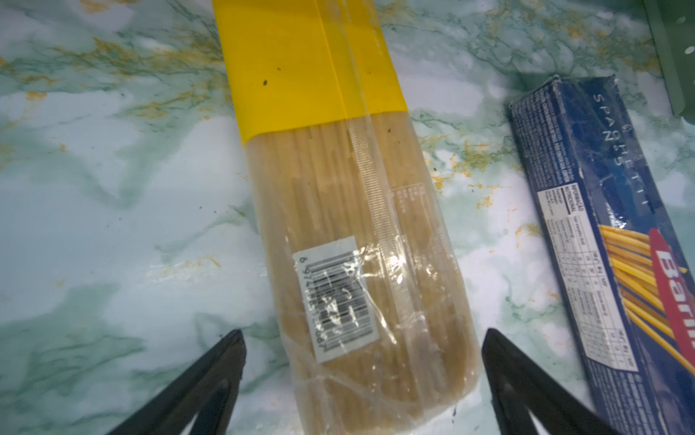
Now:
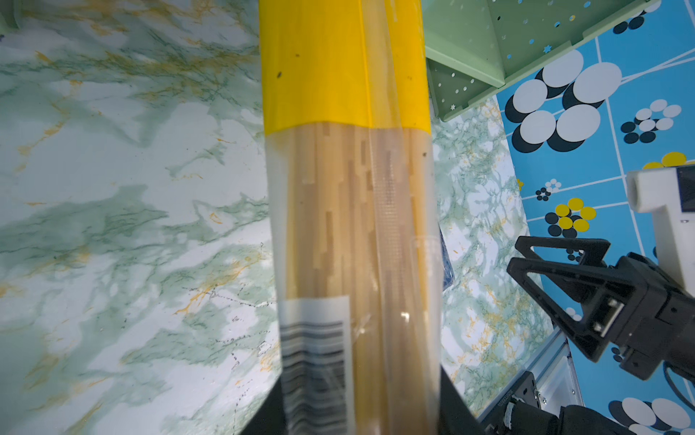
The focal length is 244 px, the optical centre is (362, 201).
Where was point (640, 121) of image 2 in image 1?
out of view
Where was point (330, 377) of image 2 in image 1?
moved
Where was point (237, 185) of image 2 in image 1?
hidden
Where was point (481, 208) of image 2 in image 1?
out of view
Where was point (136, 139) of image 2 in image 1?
[115, 192]
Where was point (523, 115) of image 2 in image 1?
out of view
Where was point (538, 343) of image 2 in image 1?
out of view
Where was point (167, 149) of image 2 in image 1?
[166, 209]
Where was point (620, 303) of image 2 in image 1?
out of view
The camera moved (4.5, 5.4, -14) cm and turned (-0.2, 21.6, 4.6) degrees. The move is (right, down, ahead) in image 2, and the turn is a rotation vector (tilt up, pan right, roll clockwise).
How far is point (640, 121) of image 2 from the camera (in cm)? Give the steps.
Match in image 1: out of view, so can't triangulate
Depth ≈ 48.7 cm
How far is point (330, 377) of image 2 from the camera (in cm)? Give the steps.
Match in image 1: it moved, so can't triangulate
Depth ≈ 5.3 cm
